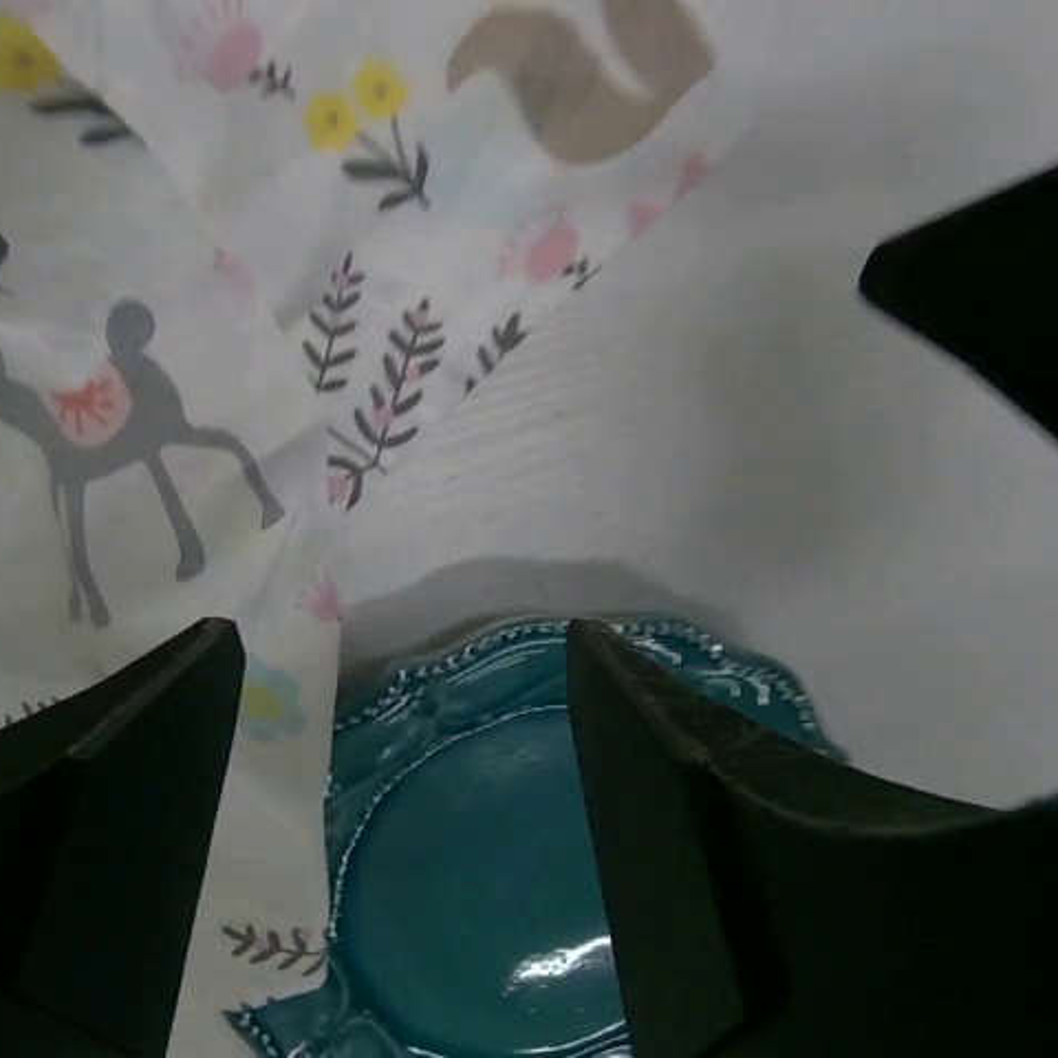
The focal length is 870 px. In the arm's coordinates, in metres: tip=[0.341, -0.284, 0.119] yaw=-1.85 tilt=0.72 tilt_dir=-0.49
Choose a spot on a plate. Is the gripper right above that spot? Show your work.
Plate: at (466, 935)
Going straight down, the gripper lands at: (348, 534)
Offset right in the image ≈ 0.035 m
Offset up in the image ≈ -0.133 m
Image right, in the arm's axes = (cos(yaw), sin(yaw)) = (cos(-1.85), sin(-1.85)) = (-0.276, -0.961)
Image up, in the arm's axes = (-sin(yaw), cos(yaw)) = (0.961, -0.276)
Move = offset right × image right + offset up × image up = 0.035 × (-0.276, -0.961) + (-0.133) × (0.961, -0.276) = (-0.137, 0.003) m
Goal = tip + move = (0.341, -0.284) + (-0.137, 0.003) = (0.204, -0.281) m
Distance to move = √((-0.137)² + 0.003²) = 0.137 m
Lined up (within 0.02 m)? 0.137 ≥ 0.02, so no
